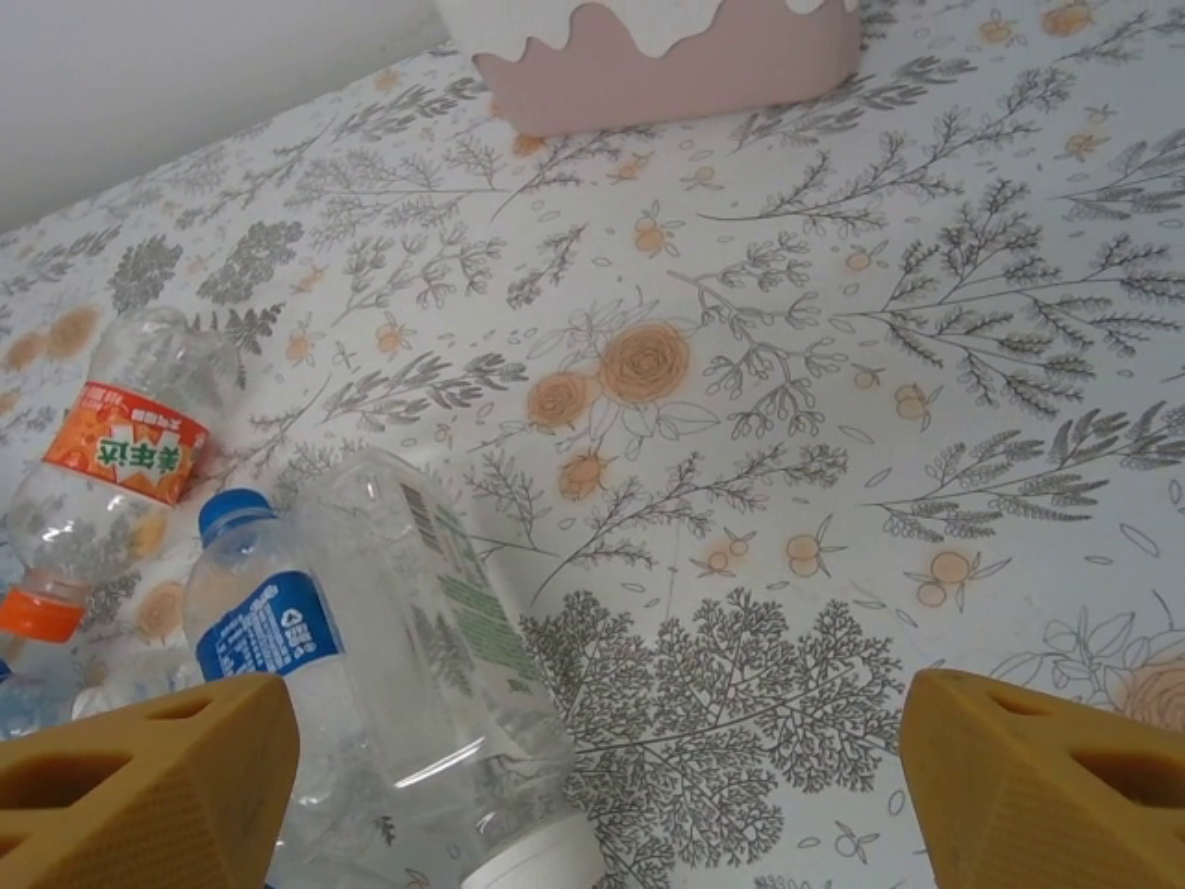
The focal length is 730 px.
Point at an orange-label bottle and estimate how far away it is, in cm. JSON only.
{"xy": [124, 439], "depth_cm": 32.7}
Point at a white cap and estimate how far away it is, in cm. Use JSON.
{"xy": [558, 856], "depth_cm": 20.2}
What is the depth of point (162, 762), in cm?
6.9
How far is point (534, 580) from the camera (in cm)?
28.8
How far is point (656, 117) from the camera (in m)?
0.36
